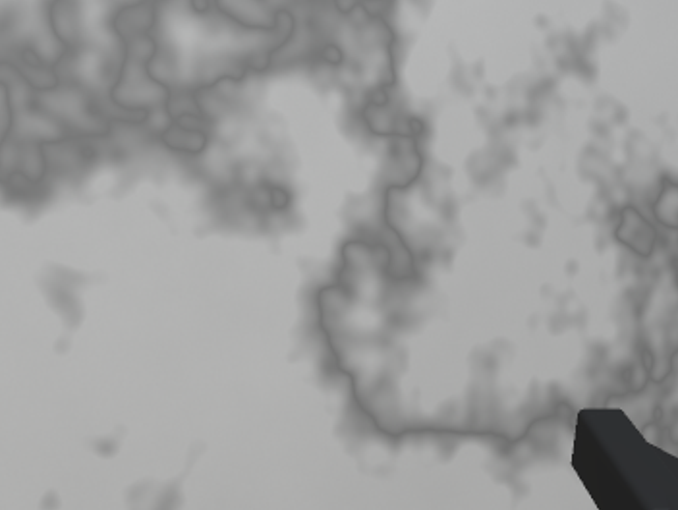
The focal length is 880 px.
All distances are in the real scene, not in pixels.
[request] How far would I have to move to get from the spot at pixel column 452, row 339 to the spot at pixel column 290, row 246 in a straight line?
[reply] 5.0 centimetres
[request] Which is nearer to the camera, would you say: the spot at pixel column 671, row 375 or the spot at pixel column 389, row 35?
[reply] the spot at pixel column 389, row 35
[request] How far back from the lens is the spot at pixel column 615, row 385?
[reply] 24.6 centimetres
[request] Depth reading at the spot at pixel column 451, row 373?
[reply] 22.8 centimetres
[request] Give me the range from the camera to the spot at pixel column 452, row 339.
[reply] 22.8 centimetres
